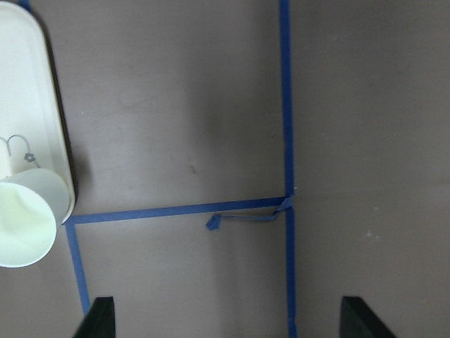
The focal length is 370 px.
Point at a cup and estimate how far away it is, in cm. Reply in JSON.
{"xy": [11, 217], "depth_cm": 36.6}
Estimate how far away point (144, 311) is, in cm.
43.4
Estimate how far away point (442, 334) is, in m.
0.466
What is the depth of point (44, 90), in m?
0.356
